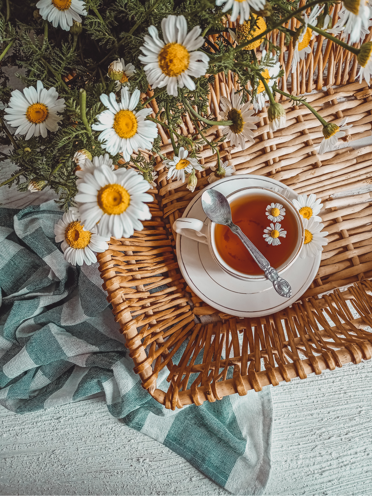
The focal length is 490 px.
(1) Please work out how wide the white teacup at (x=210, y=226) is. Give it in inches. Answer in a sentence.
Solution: The estimated width of the white teacup at (x=210, y=226) is 3 inches.
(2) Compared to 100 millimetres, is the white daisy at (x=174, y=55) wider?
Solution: no
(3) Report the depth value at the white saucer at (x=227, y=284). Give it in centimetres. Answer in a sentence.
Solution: The white saucer at (x=227, y=284) sits 51 centimetres from the camera.
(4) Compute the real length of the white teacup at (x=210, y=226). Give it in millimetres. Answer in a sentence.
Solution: Lengthwise, the white teacup at (x=210, y=226) comes in at around 124 millimetres.
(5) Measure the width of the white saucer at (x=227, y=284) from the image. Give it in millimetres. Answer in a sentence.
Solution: From the image, the width of the white saucer at (x=227, y=284) is estimated at 146 millimetres.
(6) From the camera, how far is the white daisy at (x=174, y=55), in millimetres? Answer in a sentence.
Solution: From the viewpoint of this photo, the white daisy at (x=174, y=55) is 353 millimetres away.
